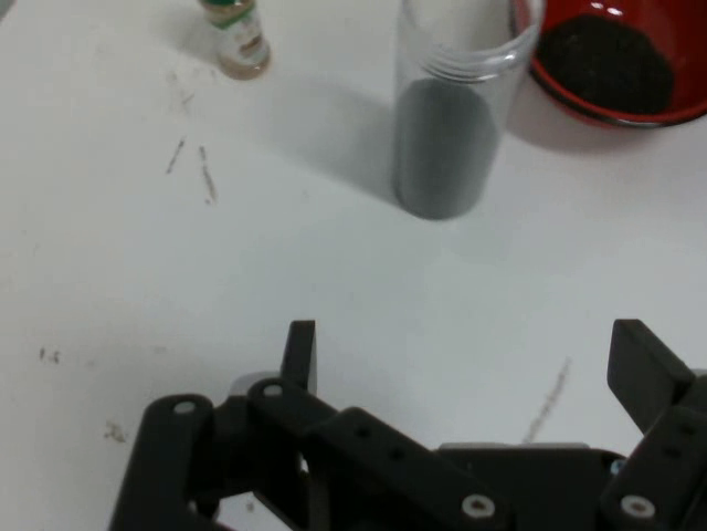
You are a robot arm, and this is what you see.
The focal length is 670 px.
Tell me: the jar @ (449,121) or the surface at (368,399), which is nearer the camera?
jar @ (449,121)

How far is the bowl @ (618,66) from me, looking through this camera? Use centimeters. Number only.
45.9

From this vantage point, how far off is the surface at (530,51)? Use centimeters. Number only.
30.0

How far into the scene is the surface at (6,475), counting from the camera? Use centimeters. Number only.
40.9

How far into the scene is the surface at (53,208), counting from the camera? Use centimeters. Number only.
46.5

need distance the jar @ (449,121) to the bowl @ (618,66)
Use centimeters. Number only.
19.4

